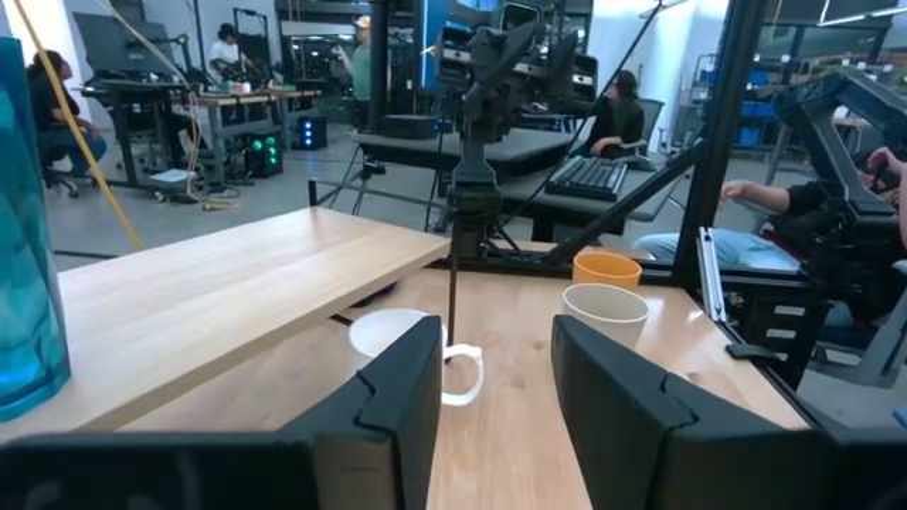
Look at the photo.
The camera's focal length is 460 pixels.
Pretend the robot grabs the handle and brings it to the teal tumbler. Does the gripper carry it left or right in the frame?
left
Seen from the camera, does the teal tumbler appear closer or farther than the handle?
closer
